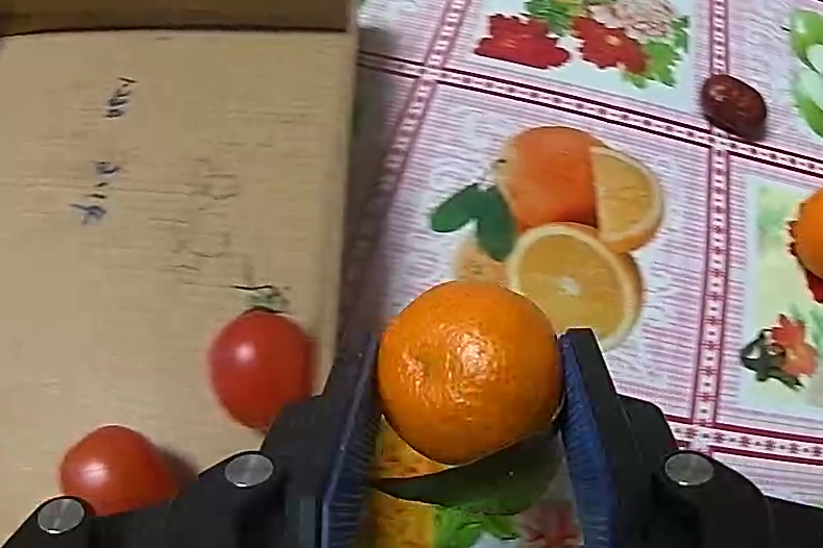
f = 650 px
Question: For my lab report, what is the width of the orange (cm)? Just the number.
Answer: 3.2

Question: How far are the cardboard tray near (103, 167) and the orange near (470, 370) from each other (cm)? Just the number.
Answer: 18.8

Question: Of the cardboard tray and the orange, which is a longer way from the camera?
Answer: cardboard tray

